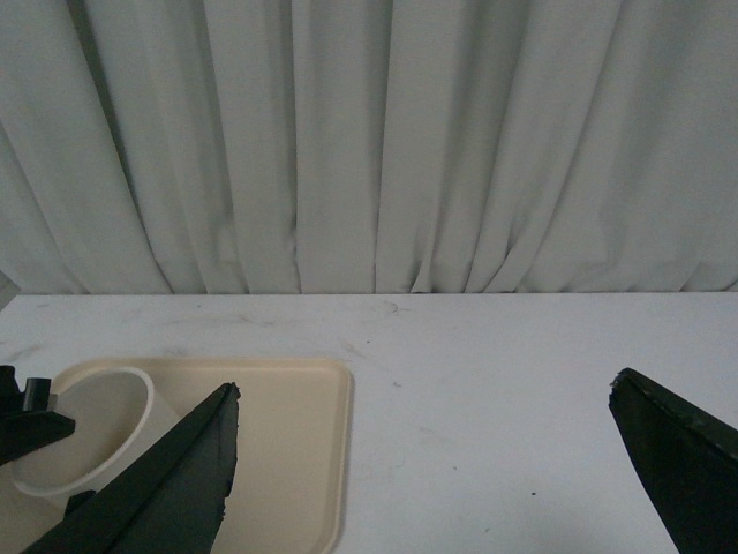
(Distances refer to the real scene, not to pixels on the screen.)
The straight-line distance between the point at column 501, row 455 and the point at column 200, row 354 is 33.2 centimetres.
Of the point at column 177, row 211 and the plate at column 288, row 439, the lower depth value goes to the plate at column 288, row 439.
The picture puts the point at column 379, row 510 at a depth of 34.6 centimetres.
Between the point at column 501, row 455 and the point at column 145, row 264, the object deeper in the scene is the point at column 145, row 264.
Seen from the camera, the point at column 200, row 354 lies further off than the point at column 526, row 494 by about 15.5 centimetres.
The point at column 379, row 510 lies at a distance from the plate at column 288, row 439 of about 10.5 centimetres.
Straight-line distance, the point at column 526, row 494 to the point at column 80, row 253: 56.8 centimetres.
